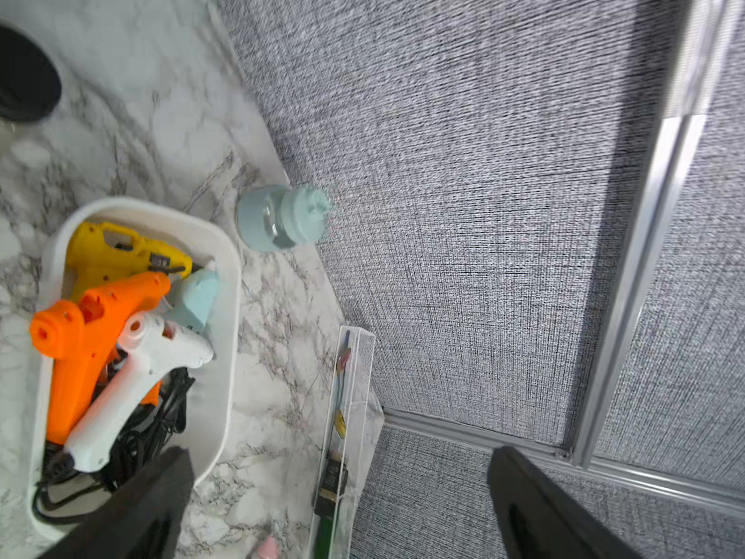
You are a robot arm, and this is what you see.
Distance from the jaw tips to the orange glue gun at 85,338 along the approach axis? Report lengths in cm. That'd be 10.7 centimeters.
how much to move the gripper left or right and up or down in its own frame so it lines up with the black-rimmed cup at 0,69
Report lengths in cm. The gripper should go 16.9 centimeters left and 10.7 centimeters up.
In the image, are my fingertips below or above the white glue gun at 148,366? The fingertips appear below the white glue gun at 148,366 in the image.
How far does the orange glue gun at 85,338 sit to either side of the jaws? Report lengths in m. 0.165 meters left, more or less.
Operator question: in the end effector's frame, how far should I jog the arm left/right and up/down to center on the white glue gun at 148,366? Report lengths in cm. To center the white glue gun at 148,366 on the tool axis, the gripper moves 14.5 centimeters left and 7.6 centimeters down.
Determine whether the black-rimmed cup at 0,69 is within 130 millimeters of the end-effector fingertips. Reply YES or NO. NO
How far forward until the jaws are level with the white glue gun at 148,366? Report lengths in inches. 5.0 inches more.
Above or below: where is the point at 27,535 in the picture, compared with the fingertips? In the picture, the point at 27,535 is below the fingertips.
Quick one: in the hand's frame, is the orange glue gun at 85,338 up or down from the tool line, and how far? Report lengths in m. The up/down offset of the orange glue gun at 85,338 from the tool axis, in the gripper's frame, is 0.035 meters down.
